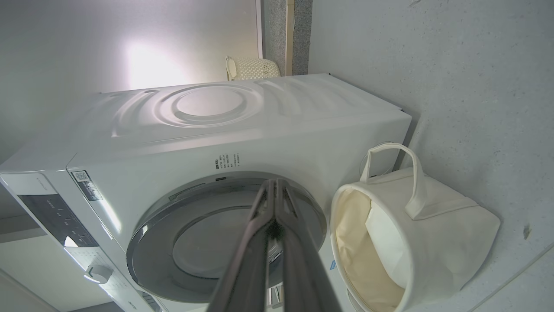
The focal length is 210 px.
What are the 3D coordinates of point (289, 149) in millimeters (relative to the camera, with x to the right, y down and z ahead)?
(28, -11, 428)

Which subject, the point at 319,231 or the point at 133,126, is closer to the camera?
the point at 133,126

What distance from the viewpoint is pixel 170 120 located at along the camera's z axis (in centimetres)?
43.5

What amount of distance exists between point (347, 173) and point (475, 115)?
0.259 metres

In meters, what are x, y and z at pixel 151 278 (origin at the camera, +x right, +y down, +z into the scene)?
(-0.295, 0.296, 0.497)

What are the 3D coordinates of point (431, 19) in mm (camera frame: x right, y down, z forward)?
(320, -277, 421)

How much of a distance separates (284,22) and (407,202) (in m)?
0.828

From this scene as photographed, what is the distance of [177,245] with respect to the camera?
488mm

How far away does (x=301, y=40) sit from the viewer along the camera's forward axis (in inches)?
35.10

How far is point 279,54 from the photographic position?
0.948 meters

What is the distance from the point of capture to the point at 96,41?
91.6 centimetres

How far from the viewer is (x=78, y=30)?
0.879 m

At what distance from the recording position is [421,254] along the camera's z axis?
1.018ft

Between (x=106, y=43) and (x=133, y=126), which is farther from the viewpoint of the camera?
(x=106, y=43)

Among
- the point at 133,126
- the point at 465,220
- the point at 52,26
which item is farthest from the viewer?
the point at 52,26

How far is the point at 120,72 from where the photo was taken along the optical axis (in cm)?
99.6

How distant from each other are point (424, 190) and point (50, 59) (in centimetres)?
143.1

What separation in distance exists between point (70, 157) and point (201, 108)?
0.255 meters

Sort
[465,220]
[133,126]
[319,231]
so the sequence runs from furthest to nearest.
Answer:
[319,231] → [133,126] → [465,220]

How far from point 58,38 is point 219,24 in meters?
0.698

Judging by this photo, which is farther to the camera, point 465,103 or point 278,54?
point 278,54

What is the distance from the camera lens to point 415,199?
12.93 inches

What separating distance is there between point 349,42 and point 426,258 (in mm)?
657
